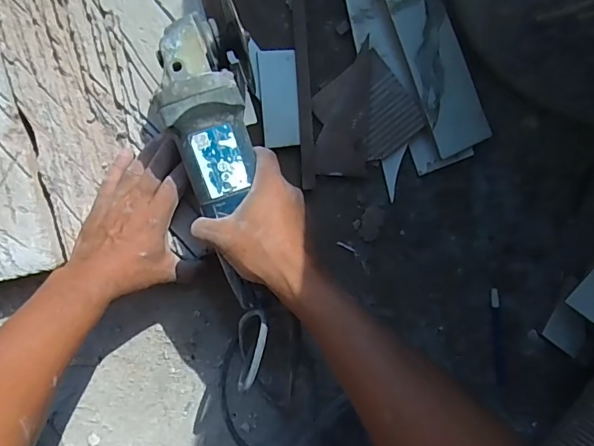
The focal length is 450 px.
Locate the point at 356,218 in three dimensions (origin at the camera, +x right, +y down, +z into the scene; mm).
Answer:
(73, -6, 550)

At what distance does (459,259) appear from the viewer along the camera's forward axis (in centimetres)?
57.3

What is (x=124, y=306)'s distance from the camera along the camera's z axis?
527 millimetres

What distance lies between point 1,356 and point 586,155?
63.3 centimetres

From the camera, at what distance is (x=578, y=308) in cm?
53.0

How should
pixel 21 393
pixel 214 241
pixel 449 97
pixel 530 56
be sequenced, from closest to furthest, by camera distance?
1. pixel 21 393
2. pixel 214 241
3. pixel 530 56
4. pixel 449 97

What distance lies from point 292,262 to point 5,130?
31.4 centimetres

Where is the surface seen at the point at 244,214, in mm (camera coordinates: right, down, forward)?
(-43, -7, 365)

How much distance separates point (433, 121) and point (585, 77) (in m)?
0.162

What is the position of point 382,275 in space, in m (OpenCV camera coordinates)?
(0.108, 0.066, 0.566)

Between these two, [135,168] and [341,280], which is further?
[341,280]

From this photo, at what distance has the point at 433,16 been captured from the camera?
510 mm

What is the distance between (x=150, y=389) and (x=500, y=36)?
534mm

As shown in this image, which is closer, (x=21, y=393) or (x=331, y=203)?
(x=21, y=393)

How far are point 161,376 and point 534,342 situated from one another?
0.472 m

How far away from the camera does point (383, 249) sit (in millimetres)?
564

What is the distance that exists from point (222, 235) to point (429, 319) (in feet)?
1.073

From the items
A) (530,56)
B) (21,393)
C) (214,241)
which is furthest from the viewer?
(530,56)

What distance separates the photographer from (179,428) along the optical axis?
0.523 metres

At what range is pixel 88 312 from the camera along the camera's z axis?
0.360m

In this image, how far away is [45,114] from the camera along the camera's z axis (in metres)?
0.438

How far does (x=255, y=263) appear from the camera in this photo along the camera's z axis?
1.149 ft

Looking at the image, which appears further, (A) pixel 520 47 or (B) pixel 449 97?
(B) pixel 449 97
